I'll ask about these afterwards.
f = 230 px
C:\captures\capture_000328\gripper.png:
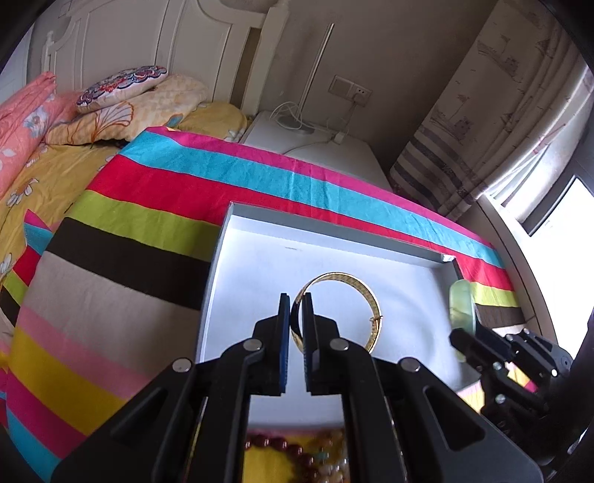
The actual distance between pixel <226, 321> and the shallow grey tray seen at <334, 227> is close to 13 cm.
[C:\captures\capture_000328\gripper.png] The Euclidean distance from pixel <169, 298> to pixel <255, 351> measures 12 cm.
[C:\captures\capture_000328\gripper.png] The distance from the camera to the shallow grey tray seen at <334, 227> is 22 cm.
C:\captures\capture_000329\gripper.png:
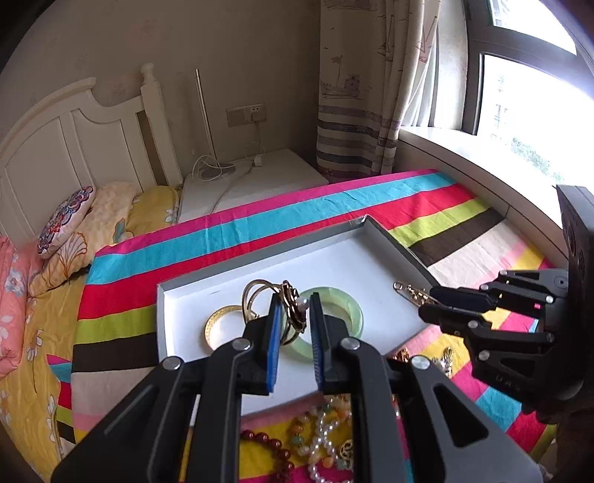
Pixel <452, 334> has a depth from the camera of 13 cm.
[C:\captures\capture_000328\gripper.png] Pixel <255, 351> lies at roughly 7 cm from the camera.
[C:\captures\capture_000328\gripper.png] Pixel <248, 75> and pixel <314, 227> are 84 cm apart.
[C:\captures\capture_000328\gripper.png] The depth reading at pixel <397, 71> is 69 cm.
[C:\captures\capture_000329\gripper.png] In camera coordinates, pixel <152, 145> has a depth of 78 cm.
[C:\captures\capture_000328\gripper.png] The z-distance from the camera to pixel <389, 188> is 73 cm.
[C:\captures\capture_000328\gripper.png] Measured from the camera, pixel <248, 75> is 71 cm away.
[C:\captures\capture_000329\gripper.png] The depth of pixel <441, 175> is 48 cm.
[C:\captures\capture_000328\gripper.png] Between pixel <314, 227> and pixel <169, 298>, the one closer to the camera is pixel <169, 298>.
